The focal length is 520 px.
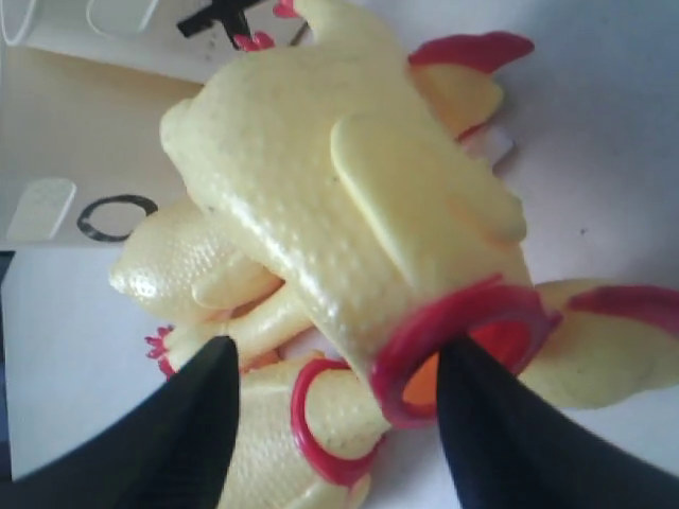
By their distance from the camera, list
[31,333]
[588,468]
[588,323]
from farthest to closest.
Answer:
[31,333] > [588,323] > [588,468]

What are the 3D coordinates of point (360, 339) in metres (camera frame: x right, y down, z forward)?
(0.005, 0.022, 0.107)

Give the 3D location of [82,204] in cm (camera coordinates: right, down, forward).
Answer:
(-17.7, -2.0, 36.5)

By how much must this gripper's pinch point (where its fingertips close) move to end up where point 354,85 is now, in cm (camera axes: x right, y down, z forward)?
(0.5, -6.8, 0.7)

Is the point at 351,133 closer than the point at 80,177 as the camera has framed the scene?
Yes

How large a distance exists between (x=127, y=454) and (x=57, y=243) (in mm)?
373

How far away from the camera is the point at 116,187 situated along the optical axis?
0.36m

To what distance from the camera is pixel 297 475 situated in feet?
0.74

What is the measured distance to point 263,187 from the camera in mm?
116

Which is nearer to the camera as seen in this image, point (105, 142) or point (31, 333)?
point (105, 142)

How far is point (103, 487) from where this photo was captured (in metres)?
0.06

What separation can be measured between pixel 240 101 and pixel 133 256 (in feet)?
0.73

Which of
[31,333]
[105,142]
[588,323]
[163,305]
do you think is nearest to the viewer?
[588,323]

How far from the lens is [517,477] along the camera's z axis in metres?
0.07

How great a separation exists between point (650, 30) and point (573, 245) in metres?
0.08

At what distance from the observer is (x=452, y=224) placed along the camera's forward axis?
111 mm

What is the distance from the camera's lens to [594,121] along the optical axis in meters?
0.19

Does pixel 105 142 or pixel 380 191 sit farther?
pixel 105 142

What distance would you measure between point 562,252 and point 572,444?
0.14 m

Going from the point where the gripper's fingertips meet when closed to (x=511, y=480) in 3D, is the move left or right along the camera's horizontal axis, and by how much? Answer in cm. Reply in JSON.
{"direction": "right", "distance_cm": 2.6}

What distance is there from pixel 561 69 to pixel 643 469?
0.564ft

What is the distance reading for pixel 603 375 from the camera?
0.14m

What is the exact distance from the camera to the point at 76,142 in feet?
1.06

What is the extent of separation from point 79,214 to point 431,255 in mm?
335

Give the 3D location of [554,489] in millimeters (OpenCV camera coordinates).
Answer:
(26, 30, 63)

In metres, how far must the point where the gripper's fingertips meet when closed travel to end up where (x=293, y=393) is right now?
0.12

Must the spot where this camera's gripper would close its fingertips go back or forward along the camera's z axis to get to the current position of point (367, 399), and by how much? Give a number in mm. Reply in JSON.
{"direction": "forward", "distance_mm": 86}
